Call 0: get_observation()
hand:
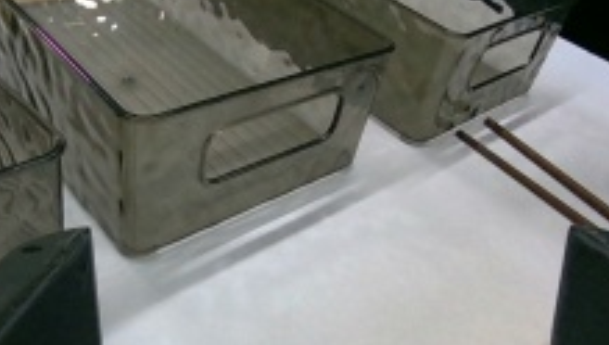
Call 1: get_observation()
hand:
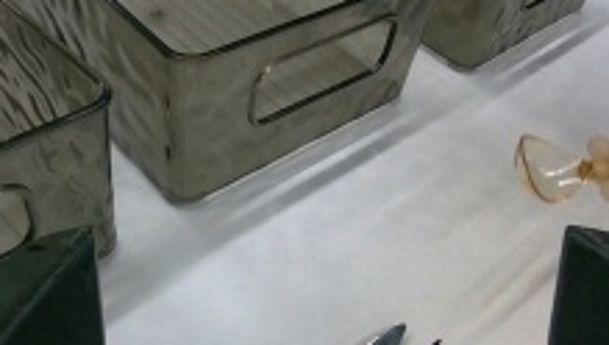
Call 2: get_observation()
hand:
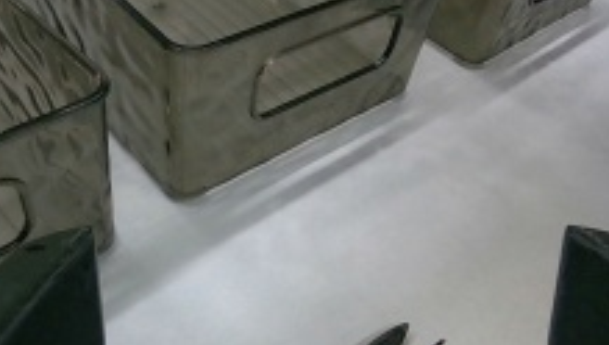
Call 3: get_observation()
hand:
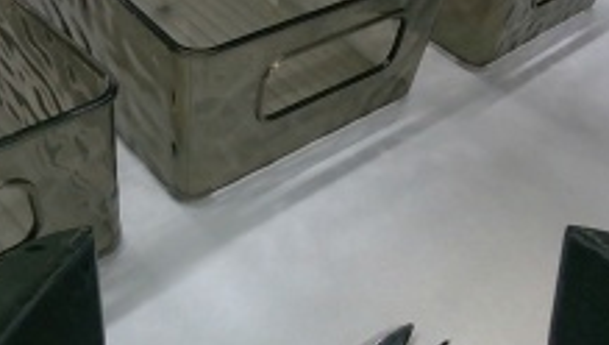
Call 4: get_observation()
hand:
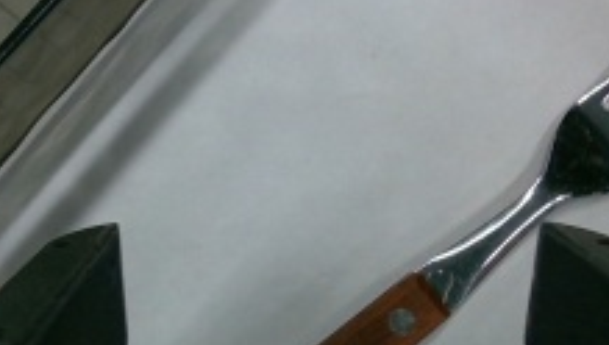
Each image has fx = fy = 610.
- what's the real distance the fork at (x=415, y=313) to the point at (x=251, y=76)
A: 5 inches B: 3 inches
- B
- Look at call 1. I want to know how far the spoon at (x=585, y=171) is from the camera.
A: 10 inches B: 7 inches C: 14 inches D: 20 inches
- A
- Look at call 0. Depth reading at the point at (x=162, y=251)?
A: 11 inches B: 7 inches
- A
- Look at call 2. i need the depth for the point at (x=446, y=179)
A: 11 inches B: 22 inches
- A
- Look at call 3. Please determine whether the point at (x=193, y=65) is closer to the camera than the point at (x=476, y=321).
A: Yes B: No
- A
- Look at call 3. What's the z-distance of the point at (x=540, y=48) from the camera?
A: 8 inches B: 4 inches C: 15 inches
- C
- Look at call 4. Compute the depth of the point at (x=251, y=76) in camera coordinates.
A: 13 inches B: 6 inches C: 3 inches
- B
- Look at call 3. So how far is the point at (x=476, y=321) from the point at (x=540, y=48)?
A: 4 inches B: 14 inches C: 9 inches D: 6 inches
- C
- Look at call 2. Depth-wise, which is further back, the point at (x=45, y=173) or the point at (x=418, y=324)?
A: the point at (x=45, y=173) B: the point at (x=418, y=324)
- B
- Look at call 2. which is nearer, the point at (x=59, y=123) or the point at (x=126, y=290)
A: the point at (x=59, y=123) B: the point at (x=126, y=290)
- A
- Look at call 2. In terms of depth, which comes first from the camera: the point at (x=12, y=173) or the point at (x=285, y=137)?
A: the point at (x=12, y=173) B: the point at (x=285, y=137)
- A
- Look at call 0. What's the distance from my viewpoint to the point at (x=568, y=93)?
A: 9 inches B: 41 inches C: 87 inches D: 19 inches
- D
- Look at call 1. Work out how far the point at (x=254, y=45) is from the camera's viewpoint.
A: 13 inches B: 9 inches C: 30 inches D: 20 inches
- B
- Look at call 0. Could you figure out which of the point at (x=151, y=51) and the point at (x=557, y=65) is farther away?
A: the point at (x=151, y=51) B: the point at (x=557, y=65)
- B
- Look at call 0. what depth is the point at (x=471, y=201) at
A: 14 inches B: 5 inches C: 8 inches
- A
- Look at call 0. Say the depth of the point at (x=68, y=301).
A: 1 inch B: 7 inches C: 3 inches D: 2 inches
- C
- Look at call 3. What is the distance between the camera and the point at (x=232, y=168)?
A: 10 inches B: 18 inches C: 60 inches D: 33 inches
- A
